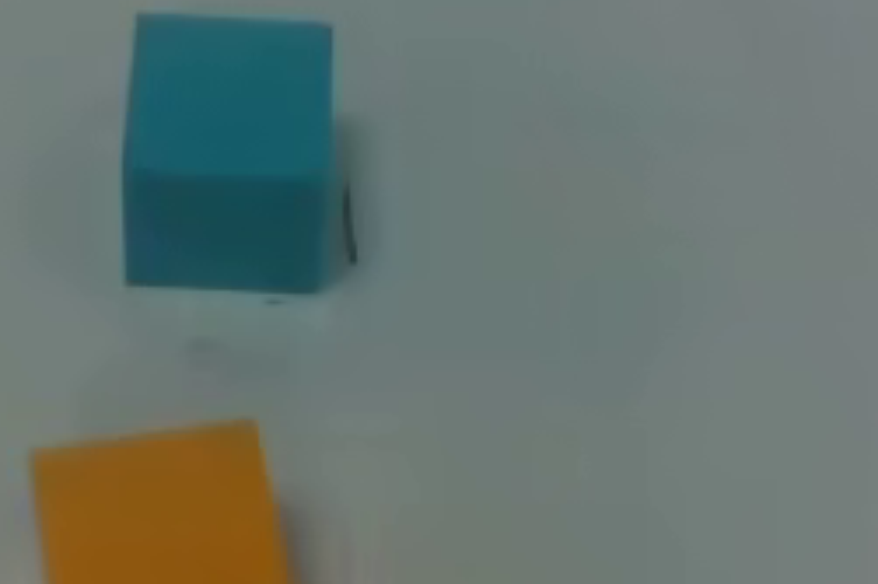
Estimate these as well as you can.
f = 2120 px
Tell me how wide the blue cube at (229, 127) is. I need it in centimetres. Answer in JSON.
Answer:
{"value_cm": 4.1}
